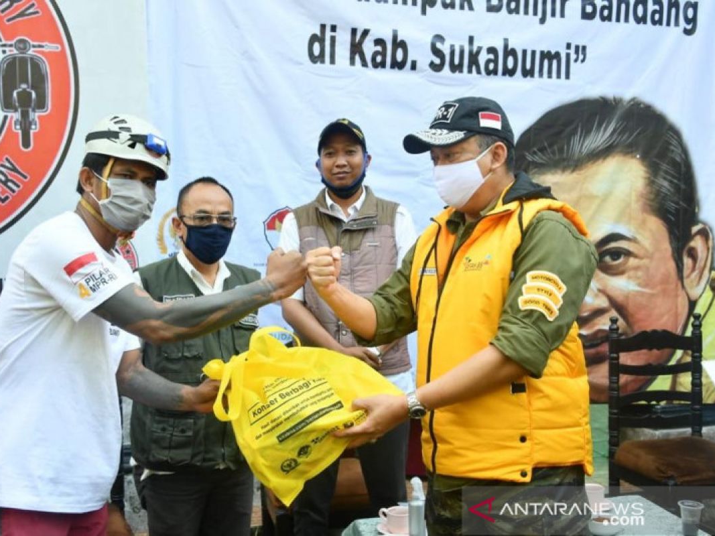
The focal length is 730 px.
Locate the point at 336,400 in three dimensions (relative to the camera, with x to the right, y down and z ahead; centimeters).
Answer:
(-6, 39, 215)

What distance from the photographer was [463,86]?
4.61 metres

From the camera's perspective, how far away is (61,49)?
12.7 ft

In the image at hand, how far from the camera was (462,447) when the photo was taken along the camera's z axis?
6.69ft

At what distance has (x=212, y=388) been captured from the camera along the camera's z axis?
241 cm

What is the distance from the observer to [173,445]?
9.03 ft

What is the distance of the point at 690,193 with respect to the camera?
5081 mm

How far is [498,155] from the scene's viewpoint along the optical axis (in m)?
2.20

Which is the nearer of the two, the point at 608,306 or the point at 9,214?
the point at 9,214

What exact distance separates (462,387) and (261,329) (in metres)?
0.68

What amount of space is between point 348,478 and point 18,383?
6.81 ft

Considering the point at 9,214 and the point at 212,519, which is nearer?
the point at 212,519

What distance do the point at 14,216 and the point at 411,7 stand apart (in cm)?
261

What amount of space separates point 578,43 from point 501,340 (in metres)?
3.47

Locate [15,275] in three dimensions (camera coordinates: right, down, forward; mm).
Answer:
(-979, 20, 2070)

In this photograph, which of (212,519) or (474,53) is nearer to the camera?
(212,519)

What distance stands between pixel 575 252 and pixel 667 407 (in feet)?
11.0

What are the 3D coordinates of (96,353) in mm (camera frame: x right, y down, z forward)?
(-765, 251, 2128)

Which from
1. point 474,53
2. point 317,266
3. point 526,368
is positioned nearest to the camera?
point 526,368

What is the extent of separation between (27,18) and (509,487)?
3.41 meters

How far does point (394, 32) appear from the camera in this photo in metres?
4.48

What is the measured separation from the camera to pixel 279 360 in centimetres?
225

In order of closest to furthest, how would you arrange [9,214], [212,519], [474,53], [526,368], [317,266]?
[526,368] → [317,266] → [212,519] → [9,214] → [474,53]
